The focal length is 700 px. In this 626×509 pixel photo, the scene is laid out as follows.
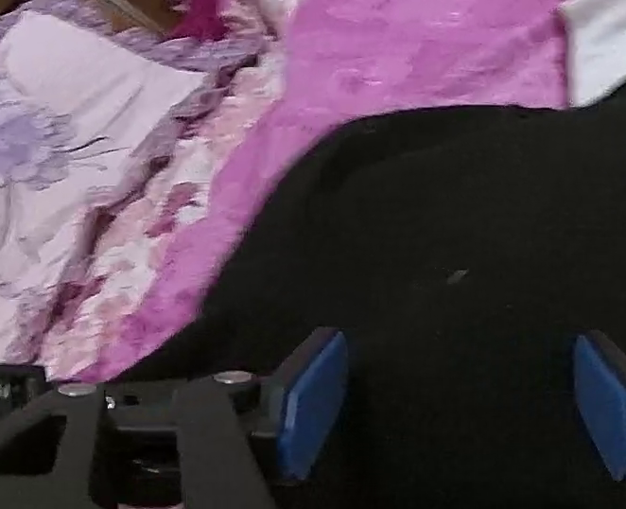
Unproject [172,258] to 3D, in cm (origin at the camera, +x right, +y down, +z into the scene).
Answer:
(-12.5, 0.5, 62.1)

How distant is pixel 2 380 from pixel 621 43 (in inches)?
14.43

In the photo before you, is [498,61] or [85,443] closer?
[85,443]

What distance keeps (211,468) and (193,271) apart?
491 millimetres

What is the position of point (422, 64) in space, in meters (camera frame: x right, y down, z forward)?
(0.088, -0.156, 0.564)

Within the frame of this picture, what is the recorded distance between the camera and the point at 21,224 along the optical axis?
900 mm

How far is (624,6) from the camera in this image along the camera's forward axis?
38.7cm

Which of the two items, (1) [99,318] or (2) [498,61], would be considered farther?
(1) [99,318]

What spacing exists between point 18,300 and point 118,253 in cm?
16.8

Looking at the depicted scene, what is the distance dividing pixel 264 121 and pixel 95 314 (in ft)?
0.90

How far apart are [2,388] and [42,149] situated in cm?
84.1

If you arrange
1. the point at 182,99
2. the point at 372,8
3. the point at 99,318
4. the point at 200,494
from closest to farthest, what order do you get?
the point at 200,494, the point at 99,318, the point at 372,8, the point at 182,99

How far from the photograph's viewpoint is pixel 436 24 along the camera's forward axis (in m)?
0.61

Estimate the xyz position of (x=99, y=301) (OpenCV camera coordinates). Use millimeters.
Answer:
(-200, 46, 641)

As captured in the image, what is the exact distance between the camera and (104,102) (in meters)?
1.03

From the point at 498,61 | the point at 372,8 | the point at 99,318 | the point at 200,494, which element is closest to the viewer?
the point at 200,494

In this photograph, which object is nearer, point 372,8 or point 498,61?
point 498,61

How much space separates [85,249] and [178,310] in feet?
1.14

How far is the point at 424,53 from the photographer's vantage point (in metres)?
0.58

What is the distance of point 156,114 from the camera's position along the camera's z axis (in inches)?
40.33

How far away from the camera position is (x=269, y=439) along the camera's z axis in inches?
3.72

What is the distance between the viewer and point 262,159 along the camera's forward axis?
24.22 inches

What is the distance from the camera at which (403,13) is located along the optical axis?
0.70 m
